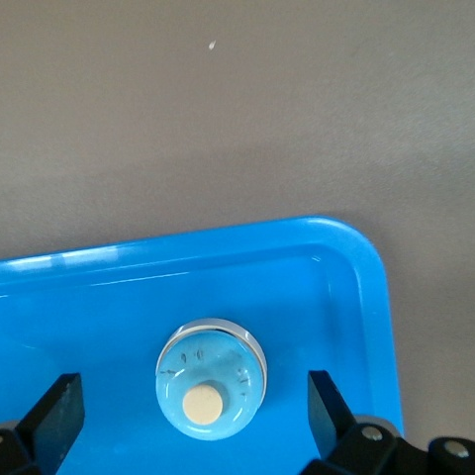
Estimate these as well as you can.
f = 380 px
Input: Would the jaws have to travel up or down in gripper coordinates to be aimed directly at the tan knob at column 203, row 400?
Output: down
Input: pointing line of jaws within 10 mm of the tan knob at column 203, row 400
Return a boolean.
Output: false
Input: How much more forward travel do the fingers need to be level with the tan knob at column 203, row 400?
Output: 0.9 in
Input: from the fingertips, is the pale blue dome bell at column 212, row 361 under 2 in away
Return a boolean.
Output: true
